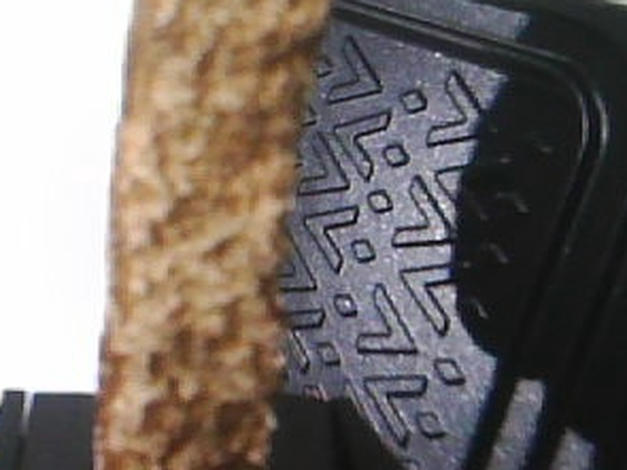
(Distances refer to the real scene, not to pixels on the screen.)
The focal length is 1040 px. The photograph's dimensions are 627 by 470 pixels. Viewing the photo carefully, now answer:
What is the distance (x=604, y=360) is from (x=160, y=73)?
5.73 inches

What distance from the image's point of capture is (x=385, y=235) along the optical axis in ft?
0.802

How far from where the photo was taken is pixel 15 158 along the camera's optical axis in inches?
19.06

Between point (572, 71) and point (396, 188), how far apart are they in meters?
0.050

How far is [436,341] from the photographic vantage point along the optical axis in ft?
0.760

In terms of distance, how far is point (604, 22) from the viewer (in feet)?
0.670

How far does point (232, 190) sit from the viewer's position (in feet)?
0.265

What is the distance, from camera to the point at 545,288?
0.692 ft

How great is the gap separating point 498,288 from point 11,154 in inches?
12.90

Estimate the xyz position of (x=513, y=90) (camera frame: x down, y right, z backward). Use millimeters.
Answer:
(-29, 40, -219)

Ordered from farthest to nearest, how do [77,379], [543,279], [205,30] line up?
[77,379] → [543,279] → [205,30]

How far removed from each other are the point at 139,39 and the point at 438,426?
16.6 cm

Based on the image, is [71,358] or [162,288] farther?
[71,358]

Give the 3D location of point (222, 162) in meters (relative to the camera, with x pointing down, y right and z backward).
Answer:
(-0.006, -0.007, -0.080)

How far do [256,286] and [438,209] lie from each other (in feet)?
0.502

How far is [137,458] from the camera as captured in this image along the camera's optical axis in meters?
0.086

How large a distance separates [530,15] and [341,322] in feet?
0.273

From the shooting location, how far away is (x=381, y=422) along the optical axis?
242 millimetres

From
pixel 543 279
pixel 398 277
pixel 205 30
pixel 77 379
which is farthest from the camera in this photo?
pixel 77 379

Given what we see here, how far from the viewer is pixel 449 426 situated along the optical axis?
8.95 inches

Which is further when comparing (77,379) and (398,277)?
(77,379)

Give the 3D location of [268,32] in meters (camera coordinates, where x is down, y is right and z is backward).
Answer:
(-0.015, -0.003, -0.078)

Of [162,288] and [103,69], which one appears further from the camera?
[103,69]
